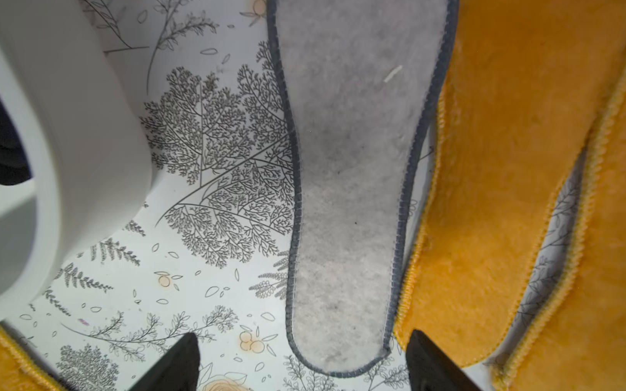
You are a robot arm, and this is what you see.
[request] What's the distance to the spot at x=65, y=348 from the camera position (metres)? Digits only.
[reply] 0.178
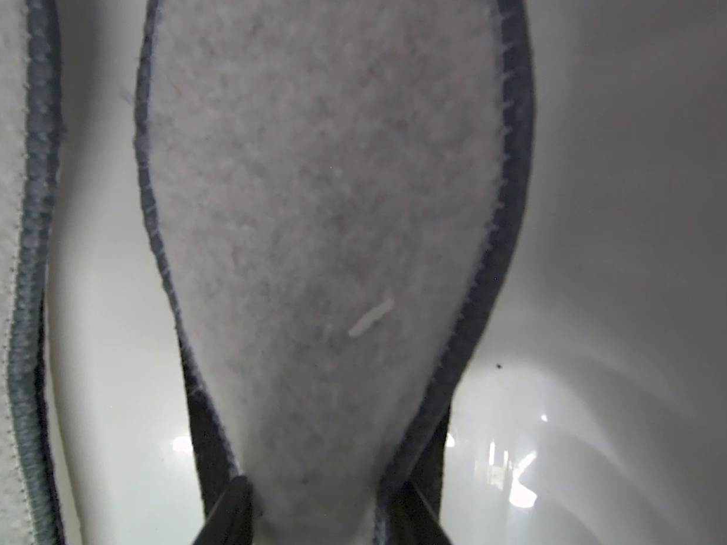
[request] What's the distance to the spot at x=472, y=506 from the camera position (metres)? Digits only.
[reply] 0.125
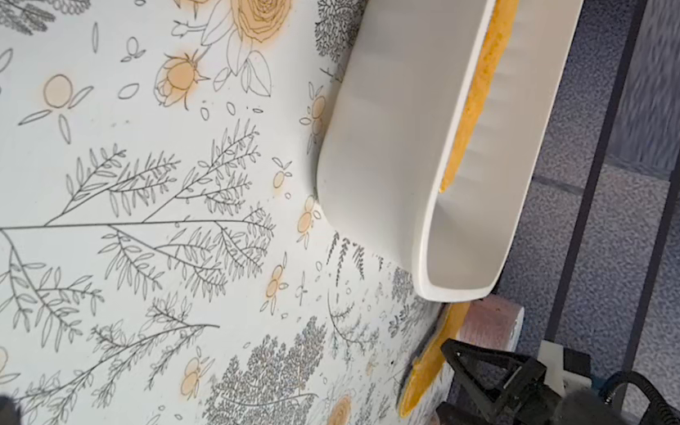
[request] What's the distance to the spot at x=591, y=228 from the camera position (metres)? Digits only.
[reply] 0.830
